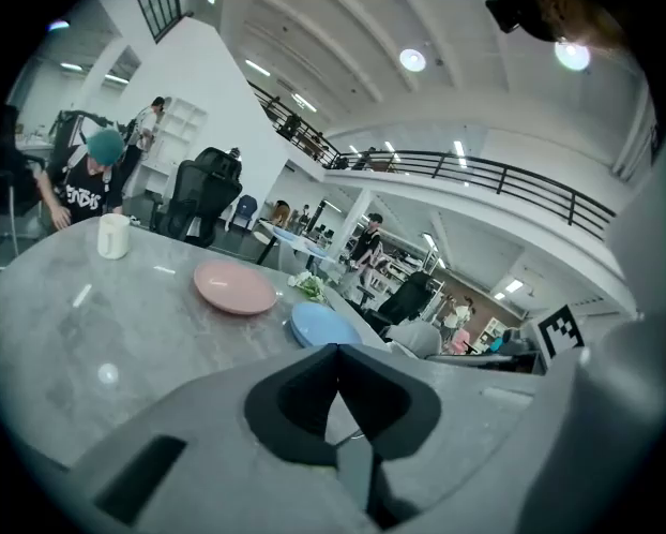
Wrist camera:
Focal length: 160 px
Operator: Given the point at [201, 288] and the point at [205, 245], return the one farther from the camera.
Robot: The point at [205, 245]
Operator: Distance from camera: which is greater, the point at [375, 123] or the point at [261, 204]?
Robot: The point at [375, 123]
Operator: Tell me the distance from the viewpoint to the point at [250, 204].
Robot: 125 inches
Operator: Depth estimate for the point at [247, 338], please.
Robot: 13 inches
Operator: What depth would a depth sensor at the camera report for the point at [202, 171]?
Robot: 32 inches
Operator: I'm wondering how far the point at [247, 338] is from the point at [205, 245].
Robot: 50 inches
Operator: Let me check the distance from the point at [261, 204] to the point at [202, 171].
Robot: 112 inches
